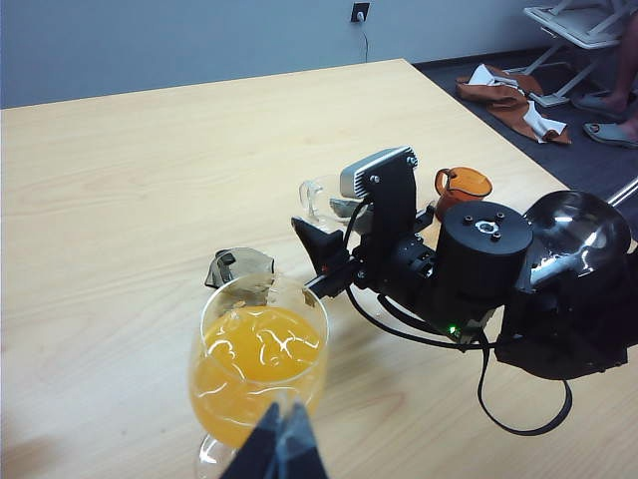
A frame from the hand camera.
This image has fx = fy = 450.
Is point 608,407 nearer the camera than point 377,253, or is it the reverse? Tell me briefly.
Of point 377,253 and point 608,407, the one nearer the lens is point 377,253.
Checking: how far is point 554,452 from my camera right now? Tell me briefly.
Looking through the camera, point 554,452 is about 416 mm away.
Find which of point 378,80 and point 599,124 lies farther from the camera. Tell me briefly.
Measured from the camera, the farther of point 378,80 and point 599,124 is point 599,124.
How far is point 421,257 from me, looking through this camera? Tell me briefly.
Point 421,257 is at a depth of 376 mm.
how far between point 377,253 and point 554,452
Tell me briefly.
Measured point to point, point 377,253 and point 554,452 are 248 mm apart.
